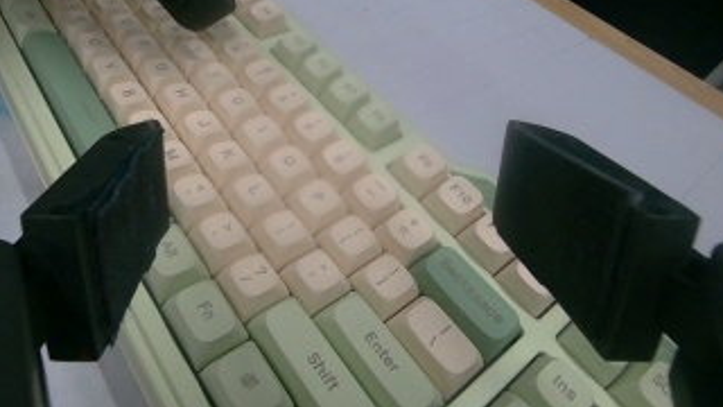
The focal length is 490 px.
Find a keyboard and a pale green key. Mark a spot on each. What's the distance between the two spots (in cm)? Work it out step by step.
Keyboard: pixel (337, 292), depth ~ 15.6 cm
Pale green key: pixel (394, 380), depth ~ 13.9 cm
Offset in the image plane ~ 2.5 cm
Depth offset = 15.6 - 13.9 = 1.7 cm
Distance = sqrt(offset in the image plane**2 + depth offset**2) = sqrt(2.5**2 + 1.7**2) = 3.0 cm
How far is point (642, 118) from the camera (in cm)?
32.5
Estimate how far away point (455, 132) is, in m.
0.28
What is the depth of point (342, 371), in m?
0.14
